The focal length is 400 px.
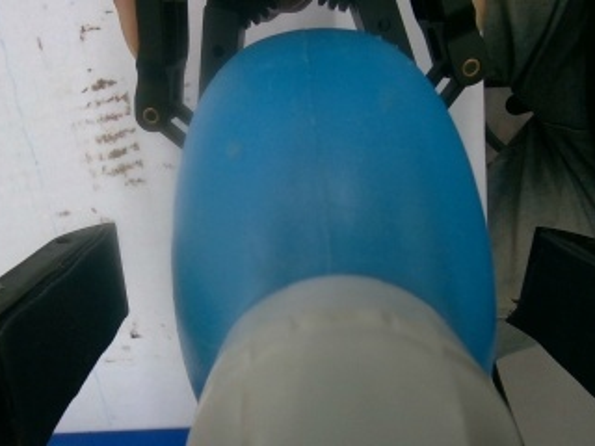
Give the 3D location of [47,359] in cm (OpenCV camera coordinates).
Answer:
(-4.2, 2.3, 6.5)

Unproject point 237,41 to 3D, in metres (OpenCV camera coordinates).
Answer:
(-0.018, -0.053, 0.117)

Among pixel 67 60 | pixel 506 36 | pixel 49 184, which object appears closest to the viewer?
pixel 67 60

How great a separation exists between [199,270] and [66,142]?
0.246 m

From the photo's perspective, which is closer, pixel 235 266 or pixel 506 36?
pixel 235 266

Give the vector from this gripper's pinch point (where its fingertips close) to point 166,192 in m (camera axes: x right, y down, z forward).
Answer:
(-0.095, -0.028, 0.159)

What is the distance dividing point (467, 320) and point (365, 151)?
0.039 m

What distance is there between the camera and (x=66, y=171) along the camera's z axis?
10.71 inches

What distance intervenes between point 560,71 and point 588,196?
0.378ft

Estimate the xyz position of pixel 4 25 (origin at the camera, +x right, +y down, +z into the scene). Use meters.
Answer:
(-0.190, -0.129, 0.251)

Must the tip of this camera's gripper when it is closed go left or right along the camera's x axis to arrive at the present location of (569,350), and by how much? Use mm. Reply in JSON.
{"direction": "right", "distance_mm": 48}

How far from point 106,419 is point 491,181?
1.426 ft

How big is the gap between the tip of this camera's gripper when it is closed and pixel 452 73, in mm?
67

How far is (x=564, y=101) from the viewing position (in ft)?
1.227

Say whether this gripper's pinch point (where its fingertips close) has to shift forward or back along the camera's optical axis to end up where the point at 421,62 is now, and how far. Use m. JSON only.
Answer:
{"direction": "forward", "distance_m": 0.136}

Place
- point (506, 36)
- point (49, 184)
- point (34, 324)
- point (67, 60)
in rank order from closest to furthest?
point (34, 324)
point (67, 60)
point (49, 184)
point (506, 36)

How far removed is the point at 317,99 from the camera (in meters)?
0.075

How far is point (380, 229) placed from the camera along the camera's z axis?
7.0cm

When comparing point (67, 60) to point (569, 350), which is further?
point (67, 60)

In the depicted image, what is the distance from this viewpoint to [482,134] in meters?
0.257

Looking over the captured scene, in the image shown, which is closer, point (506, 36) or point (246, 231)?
point (246, 231)

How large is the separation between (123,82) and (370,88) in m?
0.229

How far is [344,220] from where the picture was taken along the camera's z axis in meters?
0.069

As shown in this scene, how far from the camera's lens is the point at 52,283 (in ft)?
0.219

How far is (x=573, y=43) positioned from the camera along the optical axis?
0.349m

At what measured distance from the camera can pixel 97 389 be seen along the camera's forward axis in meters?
0.312
